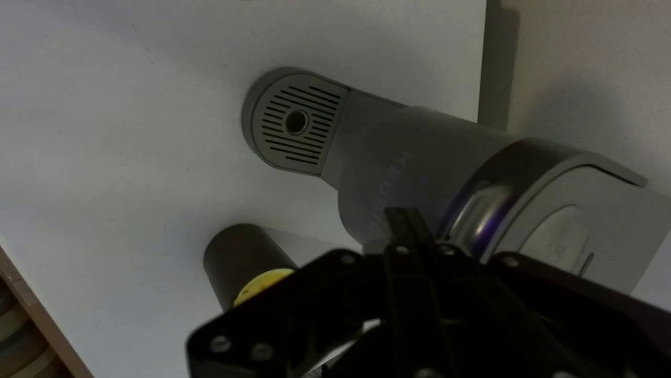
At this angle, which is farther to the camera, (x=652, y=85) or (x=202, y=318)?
(x=652, y=85)

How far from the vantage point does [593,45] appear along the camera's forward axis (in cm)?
63.7

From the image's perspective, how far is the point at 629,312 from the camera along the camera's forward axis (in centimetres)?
9.8

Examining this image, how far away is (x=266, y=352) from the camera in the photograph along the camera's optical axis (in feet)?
0.283

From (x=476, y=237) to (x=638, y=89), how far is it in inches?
23.43

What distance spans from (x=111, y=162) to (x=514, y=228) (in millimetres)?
351

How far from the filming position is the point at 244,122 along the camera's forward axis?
413 millimetres

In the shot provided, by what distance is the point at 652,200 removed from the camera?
0.290 metres

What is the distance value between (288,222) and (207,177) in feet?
0.417

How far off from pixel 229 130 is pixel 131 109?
3.77 inches

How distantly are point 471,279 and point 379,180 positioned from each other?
0.148 m

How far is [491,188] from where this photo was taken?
0.660 feet

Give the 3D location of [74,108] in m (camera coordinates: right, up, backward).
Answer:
(-0.226, 0.071, -0.332)

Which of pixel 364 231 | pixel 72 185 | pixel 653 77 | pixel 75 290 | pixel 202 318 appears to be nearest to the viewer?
pixel 364 231

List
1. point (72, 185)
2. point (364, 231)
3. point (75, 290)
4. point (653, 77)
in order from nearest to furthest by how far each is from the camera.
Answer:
point (364, 231) → point (72, 185) → point (75, 290) → point (653, 77)

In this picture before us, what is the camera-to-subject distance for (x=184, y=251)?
17.39 inches

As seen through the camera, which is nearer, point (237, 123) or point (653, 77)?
point (237, 123)

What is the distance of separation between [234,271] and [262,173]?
0.120m

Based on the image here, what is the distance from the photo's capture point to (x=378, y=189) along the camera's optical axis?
0.817 feet

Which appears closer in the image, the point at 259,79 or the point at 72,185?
the point at 72,185

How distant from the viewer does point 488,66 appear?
2.726 feet

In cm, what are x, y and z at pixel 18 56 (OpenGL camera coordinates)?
(-24.5, 10.3, -29.7)

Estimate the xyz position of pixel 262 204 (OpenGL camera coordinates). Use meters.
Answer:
(-0.091, -0.017, -0.473)
